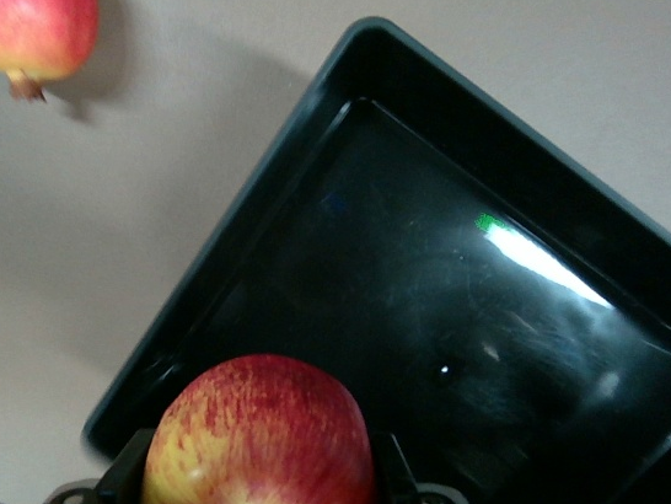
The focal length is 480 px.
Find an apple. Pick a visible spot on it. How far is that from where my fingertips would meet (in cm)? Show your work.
Where the fingertips would meet: pixel (265, 466), depth ≈ 16.4 cm
Apple: pixel (256, 466), depth ≈ 12.0 cm
Ahead = object depth - fingertip depth = 12.0 - 16.4 = -4.4 cm
Right of the fingertips ≈ 0.0 cm
Down from the fingertips ≈ -1.7 cm
Total distance = √(ahead² + right² + down²) = √((-4.4)² + 0.0² + (-1.7)²) = 4.7 cm
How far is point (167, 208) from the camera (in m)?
0.324
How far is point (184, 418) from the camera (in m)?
0.132
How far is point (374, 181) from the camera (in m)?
0.311
